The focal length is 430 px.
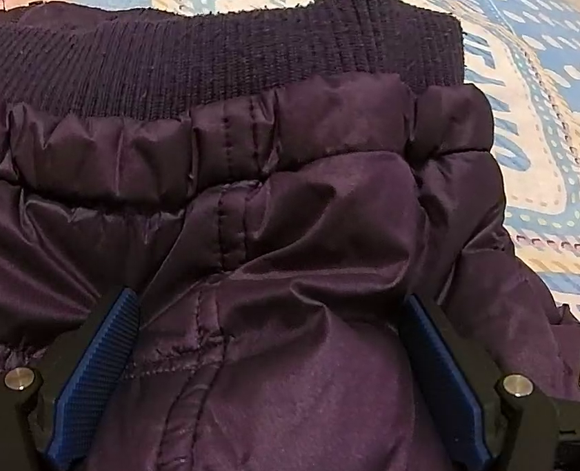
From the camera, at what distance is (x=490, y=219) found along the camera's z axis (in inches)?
4.34

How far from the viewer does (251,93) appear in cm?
10.4

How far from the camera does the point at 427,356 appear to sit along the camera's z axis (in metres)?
0.08

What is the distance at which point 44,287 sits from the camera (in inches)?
3.87

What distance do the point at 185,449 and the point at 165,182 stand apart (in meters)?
0.06

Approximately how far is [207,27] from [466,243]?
92mm

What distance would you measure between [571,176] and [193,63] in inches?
9.66

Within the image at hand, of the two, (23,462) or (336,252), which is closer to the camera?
(23,462)

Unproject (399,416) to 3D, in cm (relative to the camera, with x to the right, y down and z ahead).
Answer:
(2.2, 3.7, 7.8)

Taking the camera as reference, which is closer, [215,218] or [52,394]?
[52,394]

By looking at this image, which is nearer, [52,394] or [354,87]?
[52,394]

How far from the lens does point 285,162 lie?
101 millimetres

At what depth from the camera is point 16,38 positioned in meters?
0.10

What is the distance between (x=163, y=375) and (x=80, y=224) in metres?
0.04

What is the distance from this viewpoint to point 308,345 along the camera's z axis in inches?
3.34

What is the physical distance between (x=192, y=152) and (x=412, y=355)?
72 millimetres

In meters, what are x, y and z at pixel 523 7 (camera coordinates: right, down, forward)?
(0.328, -0.298, 0.455)

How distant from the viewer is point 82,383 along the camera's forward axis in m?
0.07

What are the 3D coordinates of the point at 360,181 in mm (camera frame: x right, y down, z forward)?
(16, -12, 93)

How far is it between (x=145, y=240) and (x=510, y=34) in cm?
41.5

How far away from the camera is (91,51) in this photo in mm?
103
